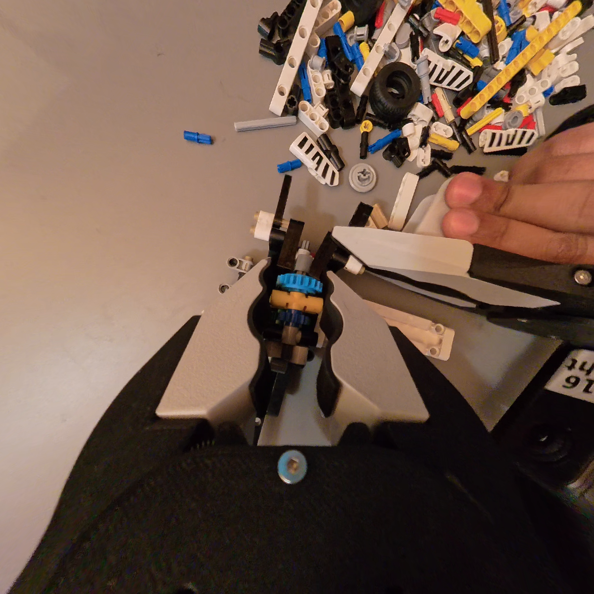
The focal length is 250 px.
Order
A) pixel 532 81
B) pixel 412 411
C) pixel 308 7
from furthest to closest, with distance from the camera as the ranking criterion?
pixel 532 81 > pixel 308 7 > pixel 412 411

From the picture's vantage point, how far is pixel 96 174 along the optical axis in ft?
0.50

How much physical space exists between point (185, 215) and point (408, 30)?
183mm

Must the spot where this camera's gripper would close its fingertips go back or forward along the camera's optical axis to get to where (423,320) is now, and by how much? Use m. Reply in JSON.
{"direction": "forward", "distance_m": 0.021}

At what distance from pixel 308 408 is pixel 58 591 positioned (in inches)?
5.94

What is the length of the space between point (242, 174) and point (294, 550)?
0.18m

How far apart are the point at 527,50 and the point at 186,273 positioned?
263 mm

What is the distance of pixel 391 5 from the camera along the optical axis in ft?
0.53

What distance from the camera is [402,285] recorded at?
16.3 cm

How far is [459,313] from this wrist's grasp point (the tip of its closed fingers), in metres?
0.13

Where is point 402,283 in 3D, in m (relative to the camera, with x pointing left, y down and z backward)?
(-0.067, -0.009, -0.156)

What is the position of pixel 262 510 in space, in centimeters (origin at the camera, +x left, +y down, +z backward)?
(0.6, 3.8, -4.4)

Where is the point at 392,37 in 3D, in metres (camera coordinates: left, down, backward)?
(-0.059, -0.162, -0.155)

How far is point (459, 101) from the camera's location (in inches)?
6.65

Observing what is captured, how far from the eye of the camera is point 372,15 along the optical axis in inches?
6.09

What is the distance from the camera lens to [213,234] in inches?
6.42

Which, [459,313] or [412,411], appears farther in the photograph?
[459,313]

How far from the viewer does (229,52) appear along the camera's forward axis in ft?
0.52

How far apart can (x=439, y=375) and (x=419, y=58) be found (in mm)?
191

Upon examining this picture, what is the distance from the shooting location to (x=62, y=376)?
0.16 meters

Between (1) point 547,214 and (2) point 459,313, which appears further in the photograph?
(2) point 459,313

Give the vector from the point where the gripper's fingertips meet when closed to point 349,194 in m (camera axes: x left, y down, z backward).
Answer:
(-0.036, -0.056, -0.018)

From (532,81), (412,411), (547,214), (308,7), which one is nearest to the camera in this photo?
(412,411)

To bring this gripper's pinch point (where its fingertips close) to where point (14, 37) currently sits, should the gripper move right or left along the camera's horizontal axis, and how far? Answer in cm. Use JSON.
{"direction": "left", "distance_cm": 16.3}

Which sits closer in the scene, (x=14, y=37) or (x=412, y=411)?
(x=412, y=411)

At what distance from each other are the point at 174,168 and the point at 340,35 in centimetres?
13.5

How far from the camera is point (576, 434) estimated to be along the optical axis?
0.12 meters
